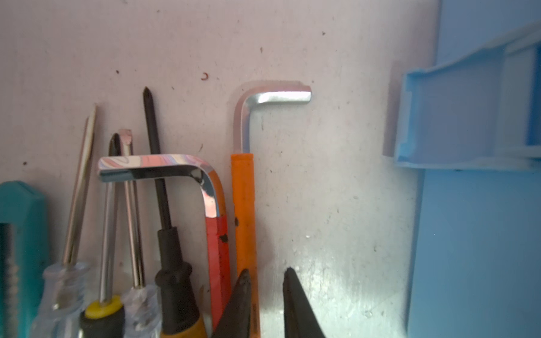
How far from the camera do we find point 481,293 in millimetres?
80

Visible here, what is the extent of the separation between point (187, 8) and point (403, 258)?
6.92 inches

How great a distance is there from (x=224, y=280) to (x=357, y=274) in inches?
2.97

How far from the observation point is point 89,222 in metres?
0.098

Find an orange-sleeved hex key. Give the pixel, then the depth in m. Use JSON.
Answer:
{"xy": [243, 209], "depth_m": 0.099}

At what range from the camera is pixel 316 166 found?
4.45 inches

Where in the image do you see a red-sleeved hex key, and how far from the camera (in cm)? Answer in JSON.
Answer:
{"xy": [217, 237], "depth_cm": 9.7}

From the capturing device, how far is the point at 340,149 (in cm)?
11.4

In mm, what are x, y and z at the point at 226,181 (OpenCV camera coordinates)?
(-23, 6, 107)

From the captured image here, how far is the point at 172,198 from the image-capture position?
0.104m

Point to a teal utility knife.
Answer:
(8, 240)

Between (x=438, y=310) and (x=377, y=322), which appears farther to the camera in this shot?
(x=377, y=322)

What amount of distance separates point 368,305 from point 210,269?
0.304 feet

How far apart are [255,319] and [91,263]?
0.086 m

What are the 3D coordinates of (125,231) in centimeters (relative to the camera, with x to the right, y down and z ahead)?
(-7.2, 2.9, 9.9)

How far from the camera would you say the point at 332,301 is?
116 millimetres

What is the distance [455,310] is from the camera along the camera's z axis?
0.293 feet

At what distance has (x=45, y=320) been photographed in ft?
0.275

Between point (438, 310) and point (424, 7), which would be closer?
point (438, 310)

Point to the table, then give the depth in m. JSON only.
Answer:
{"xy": [319, 52], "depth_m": 0.111}
